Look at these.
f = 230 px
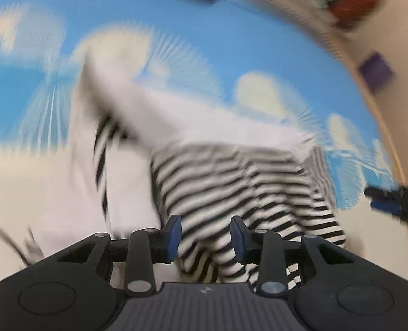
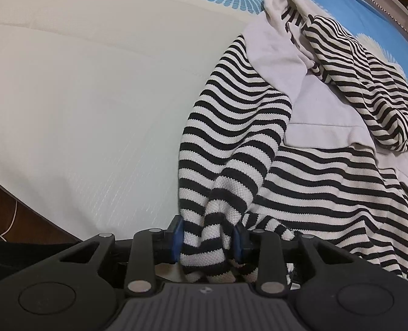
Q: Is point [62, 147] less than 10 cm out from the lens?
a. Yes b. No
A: b.
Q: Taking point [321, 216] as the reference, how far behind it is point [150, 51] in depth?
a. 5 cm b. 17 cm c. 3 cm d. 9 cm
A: a.
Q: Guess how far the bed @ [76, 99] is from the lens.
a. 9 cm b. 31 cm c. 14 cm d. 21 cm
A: d.
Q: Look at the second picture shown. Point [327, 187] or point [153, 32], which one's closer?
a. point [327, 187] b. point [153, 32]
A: a.
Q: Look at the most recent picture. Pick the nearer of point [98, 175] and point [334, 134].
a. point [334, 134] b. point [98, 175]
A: b.
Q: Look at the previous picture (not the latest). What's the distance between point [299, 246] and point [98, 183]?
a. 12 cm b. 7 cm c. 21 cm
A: c.
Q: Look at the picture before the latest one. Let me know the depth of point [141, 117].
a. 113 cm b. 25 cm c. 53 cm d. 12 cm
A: b.
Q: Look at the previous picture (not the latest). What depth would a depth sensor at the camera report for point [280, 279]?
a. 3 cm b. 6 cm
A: b.
